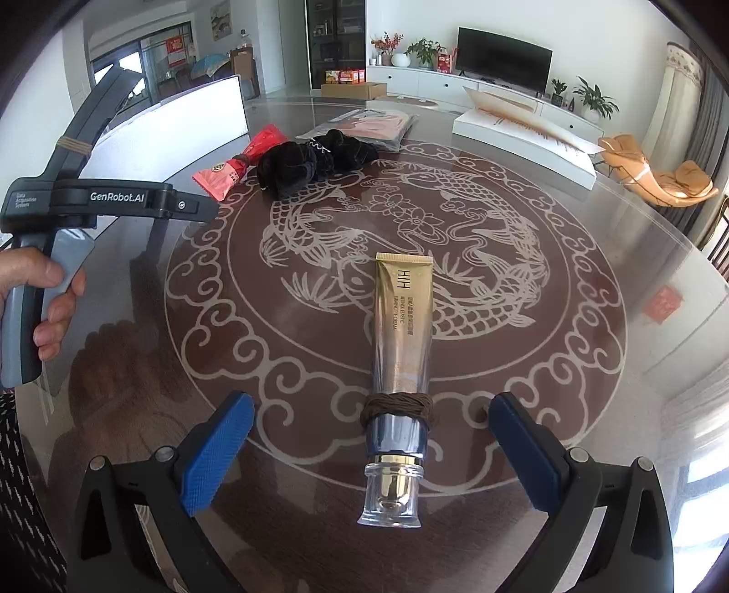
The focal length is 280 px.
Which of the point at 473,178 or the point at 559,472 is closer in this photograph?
the point at 559,472

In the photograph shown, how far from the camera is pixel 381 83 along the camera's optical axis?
216.9 cm

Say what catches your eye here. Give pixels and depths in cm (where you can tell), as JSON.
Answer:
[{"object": "brown cord", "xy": [397, 408]}, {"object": "gold tube", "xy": [403, 319], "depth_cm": 12.6}, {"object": "desk", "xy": [592, 256], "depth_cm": 17.6}]

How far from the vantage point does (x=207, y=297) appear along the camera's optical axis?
0.494 ft

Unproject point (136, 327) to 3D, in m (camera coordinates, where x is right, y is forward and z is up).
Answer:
(-0.154, 0.138, -0.009)

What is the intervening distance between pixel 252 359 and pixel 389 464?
0.08 m

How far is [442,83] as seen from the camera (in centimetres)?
194.0

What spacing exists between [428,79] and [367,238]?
9.553ft

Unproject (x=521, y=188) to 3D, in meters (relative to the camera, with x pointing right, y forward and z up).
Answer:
(0.152, 0.231, 0.125)

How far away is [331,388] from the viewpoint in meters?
0.12

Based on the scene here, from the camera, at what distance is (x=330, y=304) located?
0.15 metres

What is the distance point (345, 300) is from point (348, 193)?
0.11 meters

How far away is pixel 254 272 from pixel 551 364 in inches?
7.06

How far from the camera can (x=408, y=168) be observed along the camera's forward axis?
241 mm

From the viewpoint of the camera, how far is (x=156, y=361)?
12.5cm

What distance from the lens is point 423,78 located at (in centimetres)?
198.9

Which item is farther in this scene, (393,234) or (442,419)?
(393,234)
